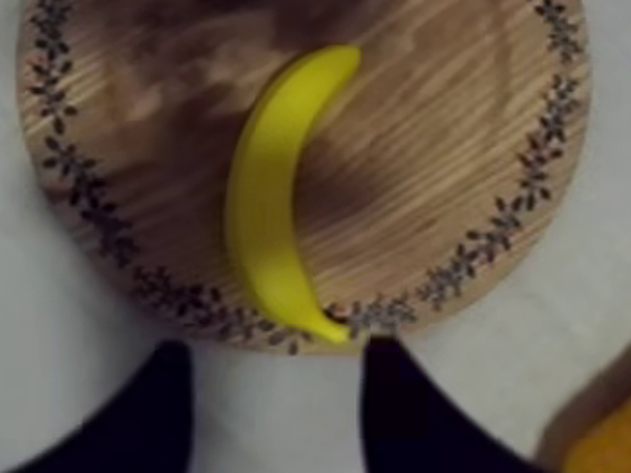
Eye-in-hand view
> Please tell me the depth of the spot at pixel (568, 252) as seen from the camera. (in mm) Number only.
378
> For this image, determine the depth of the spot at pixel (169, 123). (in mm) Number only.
344
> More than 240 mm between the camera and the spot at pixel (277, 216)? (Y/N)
Y
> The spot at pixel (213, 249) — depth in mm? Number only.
349
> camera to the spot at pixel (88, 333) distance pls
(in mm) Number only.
353
